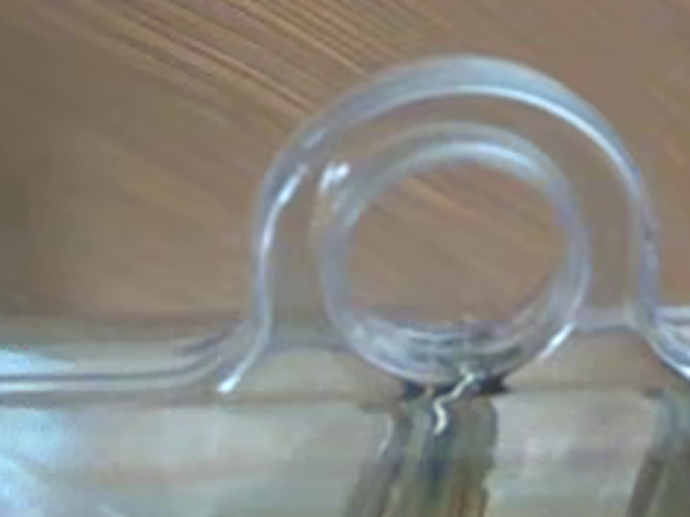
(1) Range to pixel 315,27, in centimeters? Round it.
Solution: Close to 29 cm.
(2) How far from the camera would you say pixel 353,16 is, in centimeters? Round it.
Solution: It's roughly 29 cm from the lens.
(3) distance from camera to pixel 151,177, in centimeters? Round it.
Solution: It's 30 cm away.
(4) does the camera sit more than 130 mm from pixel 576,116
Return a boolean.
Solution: true
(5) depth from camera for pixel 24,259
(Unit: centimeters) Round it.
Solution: 30 cm.
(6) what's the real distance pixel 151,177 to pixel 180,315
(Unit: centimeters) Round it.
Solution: Around 4 cm, point to point.
